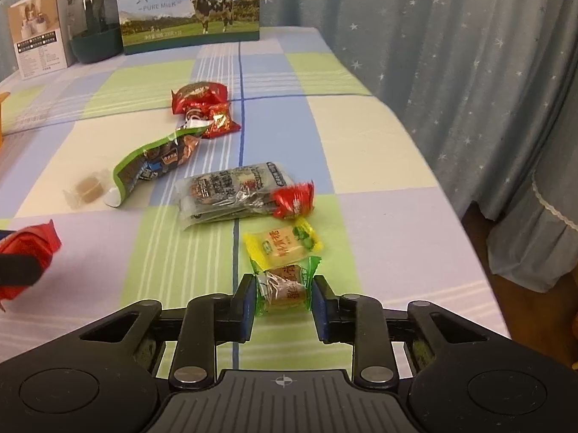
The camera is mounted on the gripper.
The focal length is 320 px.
Question: Horizontal direction for moving the red snack packet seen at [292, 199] to the red wrapper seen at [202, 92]? (left/right)
Answer: Left.

Question: Is the red snack packet too wide to fit between gripper fingers opened all the way to 3.6 centimeters?
Answer: No.

Question: would the red snack packet travel farther from the camera or closer to it on its way to the red wrapper?
Answer: Farther.

Question: For reaching the red snack packet, does the red wrapper go up or down in the picture?
Answer: Down.

